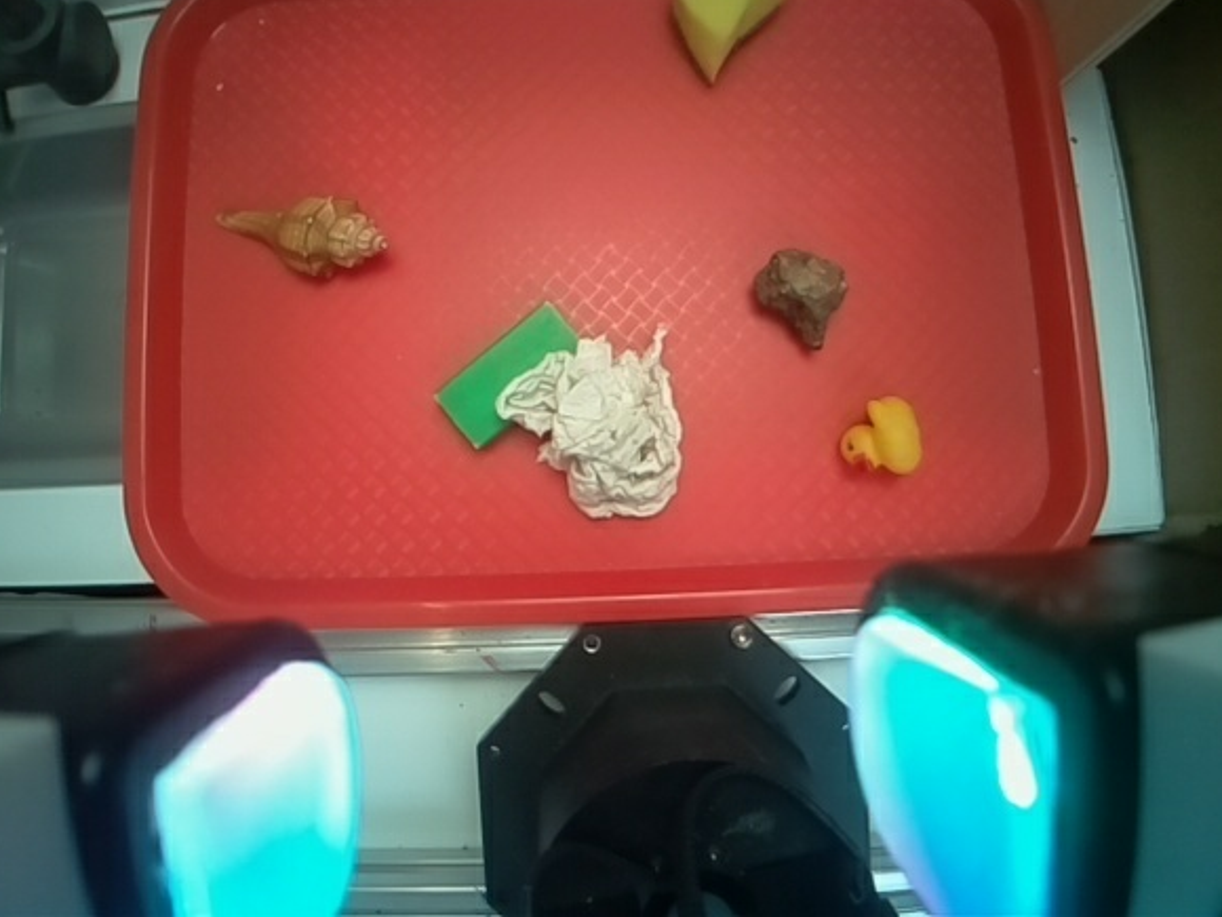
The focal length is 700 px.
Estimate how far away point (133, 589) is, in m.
0.29
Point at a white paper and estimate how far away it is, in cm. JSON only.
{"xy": [599, 426], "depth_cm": 26.4}
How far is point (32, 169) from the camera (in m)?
0.30
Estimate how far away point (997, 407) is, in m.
0.30
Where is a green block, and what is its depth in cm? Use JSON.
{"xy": [502, 376], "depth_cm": 27.8}
